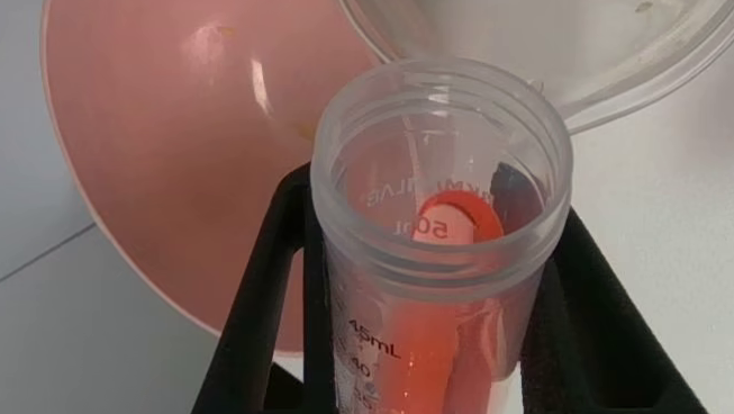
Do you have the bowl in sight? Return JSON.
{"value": true}
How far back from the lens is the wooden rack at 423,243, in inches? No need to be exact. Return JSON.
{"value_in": null}
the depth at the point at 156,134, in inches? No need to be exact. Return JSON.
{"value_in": 11}
